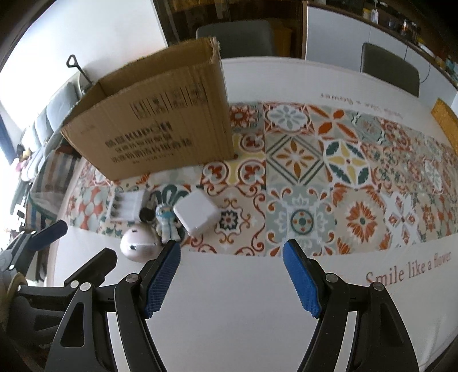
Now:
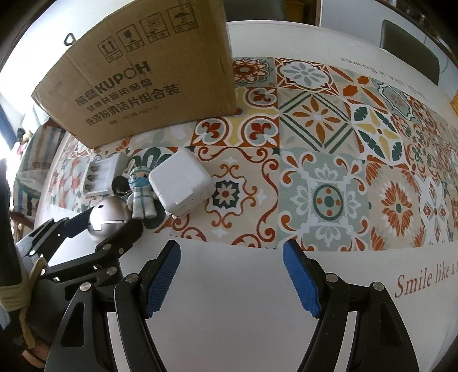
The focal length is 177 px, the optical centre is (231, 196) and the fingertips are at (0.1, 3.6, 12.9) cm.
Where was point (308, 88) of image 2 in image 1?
[289, 131]
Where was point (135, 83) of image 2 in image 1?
[159, 136]
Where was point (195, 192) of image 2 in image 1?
[208, 220]
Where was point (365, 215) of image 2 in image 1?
[332, 229]
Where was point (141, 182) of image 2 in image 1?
[168, 214]
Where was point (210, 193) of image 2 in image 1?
[218, 220]
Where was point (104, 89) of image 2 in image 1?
[132, 138]
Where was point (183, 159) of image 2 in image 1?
[199, 197]
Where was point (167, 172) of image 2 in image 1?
[187, 207]
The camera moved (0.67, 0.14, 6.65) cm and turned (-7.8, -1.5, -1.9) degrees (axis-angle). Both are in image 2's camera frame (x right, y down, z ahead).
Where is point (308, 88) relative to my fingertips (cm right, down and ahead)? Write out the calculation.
In image 1: (289, 131)
Lens distortion: too large to triangulate
Depth ≈ 18.7 cm
Right of the camera ≈ 10.3 cm
Down from the camera ≈ -14.5 cm
From the fingertips = (right, down, depth) - fingertips = (10.3, -14.5, 18.7) - (0.1, 3.6, 12.9) = (10.2, -18.1, 5.8) cm
Between the fingers? no
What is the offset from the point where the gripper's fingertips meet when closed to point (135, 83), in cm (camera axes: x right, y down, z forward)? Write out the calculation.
In image 1: (159, 136)
Lens distortion: too large to triangulate
Depth ≈ 12.0 cm
Right of the camera ≈ -8.9 cm
Down from the camera ≈ -10.5 cm
From the fingertips = (right, down, depth) - fingertips = (-8.9, -10.5, 12.0) - (0.1, 3.6, 12.9) = (-9.0, -14.1, -0.9) cm
Between the fingers? no
